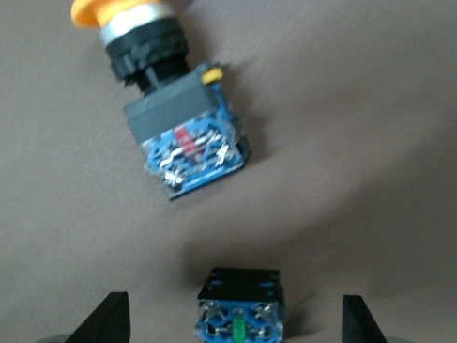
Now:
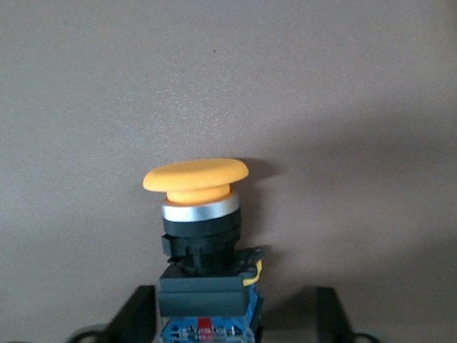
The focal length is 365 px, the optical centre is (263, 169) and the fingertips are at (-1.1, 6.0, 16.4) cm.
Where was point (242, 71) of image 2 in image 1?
out of view
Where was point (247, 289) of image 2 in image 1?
[212, 92]
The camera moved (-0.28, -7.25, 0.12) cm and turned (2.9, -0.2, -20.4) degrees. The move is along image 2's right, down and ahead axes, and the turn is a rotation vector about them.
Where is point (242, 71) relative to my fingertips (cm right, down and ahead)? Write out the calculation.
In image 1: out of view, so can't triangulate
Estimated depth ≈ 15.0 cm
Right of the camera = (x - centre x) * depth / focal length = (242 - 263) * 15.0 / 365 = -0.9 cm
Down from the camera = (y - centre y) * depth / focal length = (71 - 169) * 15.0 / 365 = -4.0 cm
Offset = (right, down, depth) - fingertips = (-0.9, -4.0, 15.0) - (-1.1, 6.0, 16.4) = (0.2, -10.0, -1.4) cm
Would closing now pinch that exact spot? no
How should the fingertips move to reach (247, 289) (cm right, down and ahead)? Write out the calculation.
In image 1: (212, 92)
Lens distortion: small
Corrected for the turn = (212, 92) rotated by (-2.9, 0.2, 20.4) degrees = (240, 98)
Shift in y = 98 - 289 = -191 px
Pixels from centre = 98 - 169 = -71 px
Depth = (focal length * move down - pixels from centre * move ahead) / shift = (365 * (-7.25) - (-71) * 0.12) / (-191) = (-2646.25 - (-8.52)) / (-191) = -2637.73 / (-191) = 13.8 cm
Right of the camera = (x - centre x) * depth / focal length = (247 - 263) * 13.8 / 365 = -0.6 cm
Down from the camera = (y - centre y) * depth / focal length = (289 - 169) * 13.8 / 365 = 4.5 cm
Offset = (right, down, depth) - fingertips = (-0.6, 4.5, 13.8) - (-1.1, 6.0, 16.4) = (0.5, -1.5, -2.6) cm
Would closing now pinch that exact spot? maybe
